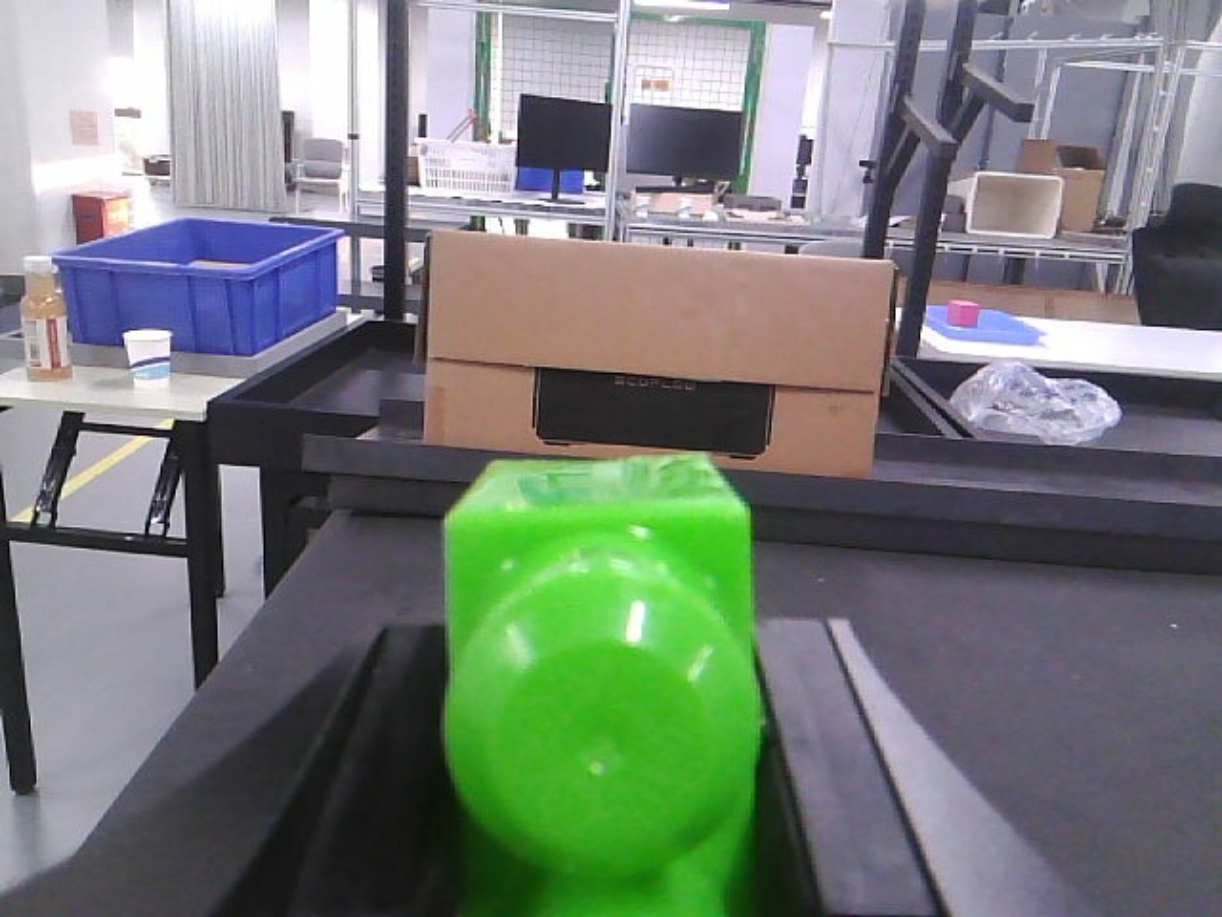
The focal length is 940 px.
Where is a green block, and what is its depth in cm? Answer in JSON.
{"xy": [604, 715], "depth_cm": 7.5}
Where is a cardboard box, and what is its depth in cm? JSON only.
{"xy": [569, 348], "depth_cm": 93.1}
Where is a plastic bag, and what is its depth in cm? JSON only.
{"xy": [1007, 396], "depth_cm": 166.3}
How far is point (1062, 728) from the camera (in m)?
0.69
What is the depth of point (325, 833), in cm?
7.7
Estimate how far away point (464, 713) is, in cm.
7.9
